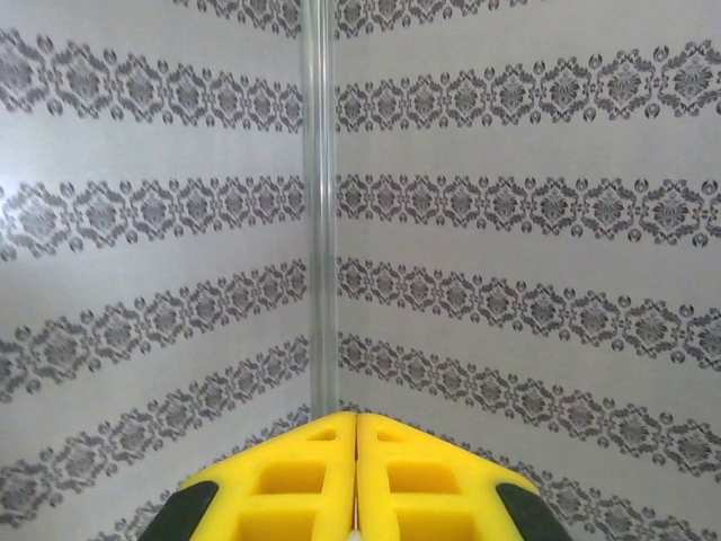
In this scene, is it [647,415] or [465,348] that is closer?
[647,415]

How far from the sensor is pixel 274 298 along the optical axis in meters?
0.697

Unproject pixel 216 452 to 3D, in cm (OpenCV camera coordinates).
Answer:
(-19.9, 26.0, 64.4)

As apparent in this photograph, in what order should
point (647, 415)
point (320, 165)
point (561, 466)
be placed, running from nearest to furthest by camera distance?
point (647, 415) < point (561, 466) < point (320, 165)

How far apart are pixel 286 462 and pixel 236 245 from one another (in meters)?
0.576

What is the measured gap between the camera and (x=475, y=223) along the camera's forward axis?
0.600 meters

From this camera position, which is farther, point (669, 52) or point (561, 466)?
point (561, 466)

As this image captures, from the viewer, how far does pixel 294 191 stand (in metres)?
0.702

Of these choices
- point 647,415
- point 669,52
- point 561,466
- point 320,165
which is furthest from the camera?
point 320,165

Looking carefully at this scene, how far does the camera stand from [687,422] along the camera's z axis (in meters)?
0.503

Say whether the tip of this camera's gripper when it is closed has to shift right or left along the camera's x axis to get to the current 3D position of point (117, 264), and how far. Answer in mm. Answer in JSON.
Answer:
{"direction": "left", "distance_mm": 263}

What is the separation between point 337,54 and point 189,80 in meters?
0.241

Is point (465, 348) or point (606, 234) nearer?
point (606, 234)

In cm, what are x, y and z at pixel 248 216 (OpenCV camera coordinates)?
(-14.9, -8.2, 63.4)

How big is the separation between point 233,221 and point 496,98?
0.380 m

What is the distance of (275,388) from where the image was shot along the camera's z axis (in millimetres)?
729

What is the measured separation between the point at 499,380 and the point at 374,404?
233 millimetres

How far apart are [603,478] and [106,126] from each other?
0.729 m

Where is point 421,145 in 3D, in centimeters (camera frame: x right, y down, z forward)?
(9.7, -18.0, 62.2)

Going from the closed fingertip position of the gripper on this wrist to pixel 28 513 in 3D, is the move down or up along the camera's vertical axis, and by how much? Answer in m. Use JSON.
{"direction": "down", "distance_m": 0.211}

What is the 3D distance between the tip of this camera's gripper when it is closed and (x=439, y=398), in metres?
0.631

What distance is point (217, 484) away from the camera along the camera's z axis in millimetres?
64

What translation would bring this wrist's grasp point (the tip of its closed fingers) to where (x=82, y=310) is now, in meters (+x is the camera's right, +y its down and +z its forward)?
(-0.288, 0.004, 0.374)

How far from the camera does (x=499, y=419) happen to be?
25.17 inches

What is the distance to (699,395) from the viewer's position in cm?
49.2

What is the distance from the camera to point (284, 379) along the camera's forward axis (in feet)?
2.441

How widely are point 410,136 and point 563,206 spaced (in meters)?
0.228
